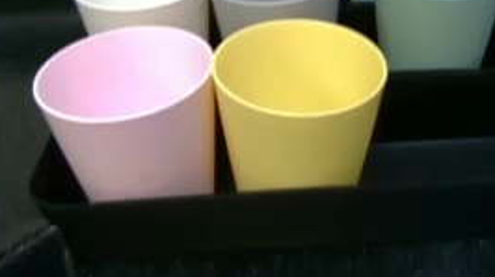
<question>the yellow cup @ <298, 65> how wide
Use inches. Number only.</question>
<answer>3</answer>
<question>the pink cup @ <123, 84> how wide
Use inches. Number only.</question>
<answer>3</answer>
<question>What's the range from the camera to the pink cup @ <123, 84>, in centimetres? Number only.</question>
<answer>30</answer>
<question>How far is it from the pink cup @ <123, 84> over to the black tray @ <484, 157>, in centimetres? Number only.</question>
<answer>21</answer>
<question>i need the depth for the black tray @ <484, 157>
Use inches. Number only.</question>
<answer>14</answer>
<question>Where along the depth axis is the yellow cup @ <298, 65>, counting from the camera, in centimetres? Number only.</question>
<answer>31</answer>
